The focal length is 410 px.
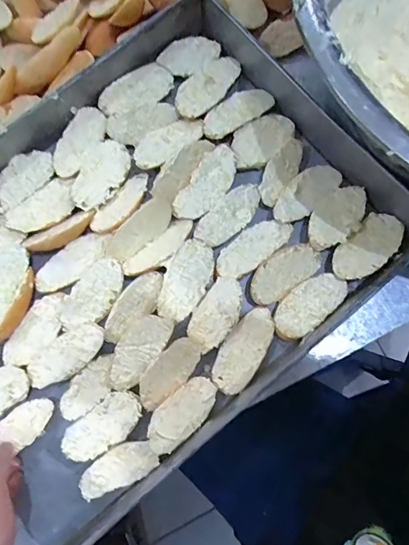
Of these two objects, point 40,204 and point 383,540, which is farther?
point 40,204

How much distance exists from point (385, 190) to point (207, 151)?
0.193 m

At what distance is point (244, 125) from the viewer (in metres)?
0.457

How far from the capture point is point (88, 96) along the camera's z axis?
17.81 inches

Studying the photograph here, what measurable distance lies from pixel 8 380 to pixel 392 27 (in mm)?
578

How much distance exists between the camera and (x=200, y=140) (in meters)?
0.448

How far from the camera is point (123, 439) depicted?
0.400 metres

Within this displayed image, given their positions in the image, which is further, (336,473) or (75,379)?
(336,473)

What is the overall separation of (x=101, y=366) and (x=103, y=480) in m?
0.107

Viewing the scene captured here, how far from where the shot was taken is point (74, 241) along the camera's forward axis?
439 mm

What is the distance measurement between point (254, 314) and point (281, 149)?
185mm

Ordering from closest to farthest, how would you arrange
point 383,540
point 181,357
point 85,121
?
point 383,540
point 181,357
point 85,121

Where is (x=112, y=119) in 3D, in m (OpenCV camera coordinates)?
(-0.101, -0.168, 0.451)

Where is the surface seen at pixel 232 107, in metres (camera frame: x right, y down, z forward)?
(0.032, -0.184, 0.458)

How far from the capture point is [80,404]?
0.407 meters

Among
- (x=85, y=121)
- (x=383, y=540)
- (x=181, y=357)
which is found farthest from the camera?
(x=85, y=121)

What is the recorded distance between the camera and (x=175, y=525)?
0.933 meters

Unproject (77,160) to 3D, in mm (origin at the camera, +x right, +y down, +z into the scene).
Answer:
(-138, -122, 445)

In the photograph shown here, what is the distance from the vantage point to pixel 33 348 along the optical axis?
42.0 cm

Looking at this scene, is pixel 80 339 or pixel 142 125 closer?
pixel 80 339

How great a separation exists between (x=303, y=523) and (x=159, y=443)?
225 millimetres

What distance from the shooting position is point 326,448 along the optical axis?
0.506m

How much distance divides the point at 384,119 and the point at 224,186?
0.178 metres
